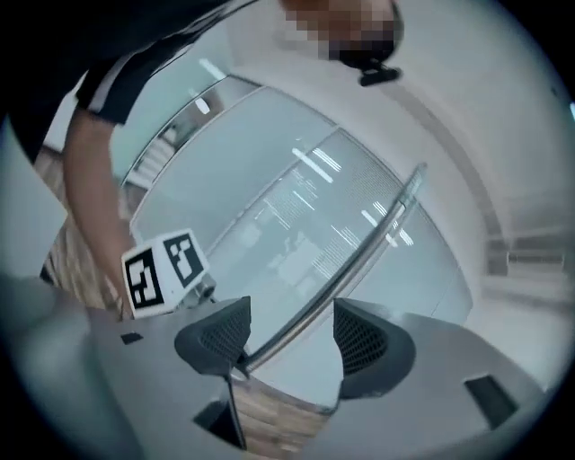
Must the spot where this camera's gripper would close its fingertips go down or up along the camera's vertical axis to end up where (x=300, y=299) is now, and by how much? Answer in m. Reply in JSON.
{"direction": "down", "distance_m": 0.468}

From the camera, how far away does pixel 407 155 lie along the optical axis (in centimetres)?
102.9

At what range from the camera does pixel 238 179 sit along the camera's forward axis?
3.413 feet

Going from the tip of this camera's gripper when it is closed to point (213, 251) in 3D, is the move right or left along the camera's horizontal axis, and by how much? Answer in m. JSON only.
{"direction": "left", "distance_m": 0.624}

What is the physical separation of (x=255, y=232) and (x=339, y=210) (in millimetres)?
670

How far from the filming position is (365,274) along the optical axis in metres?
0.976

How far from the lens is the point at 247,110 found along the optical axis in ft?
3.565

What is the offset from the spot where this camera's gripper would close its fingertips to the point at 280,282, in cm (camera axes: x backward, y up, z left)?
(-88.7, -33.1, 6.8)

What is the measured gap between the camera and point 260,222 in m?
1.022

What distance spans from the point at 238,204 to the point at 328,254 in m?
0.804

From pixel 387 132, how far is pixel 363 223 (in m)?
1.072

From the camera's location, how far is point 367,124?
3.467 ft

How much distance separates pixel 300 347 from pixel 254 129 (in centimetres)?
197.9

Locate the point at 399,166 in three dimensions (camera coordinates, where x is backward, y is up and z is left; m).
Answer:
(-1.023, 0.633, -1.047)

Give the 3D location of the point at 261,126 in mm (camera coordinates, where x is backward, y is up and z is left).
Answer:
(-1070, 999, 271)

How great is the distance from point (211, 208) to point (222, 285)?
638mm

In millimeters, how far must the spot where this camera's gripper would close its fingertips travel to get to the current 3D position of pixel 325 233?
945

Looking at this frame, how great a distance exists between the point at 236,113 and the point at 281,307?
1.896 m

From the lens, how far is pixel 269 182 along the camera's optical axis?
103.6cm

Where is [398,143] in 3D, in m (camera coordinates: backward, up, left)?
(-1.040, 0.932, -1.127)

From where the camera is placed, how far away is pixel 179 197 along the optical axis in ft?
3.418

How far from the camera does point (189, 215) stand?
102.9 cm
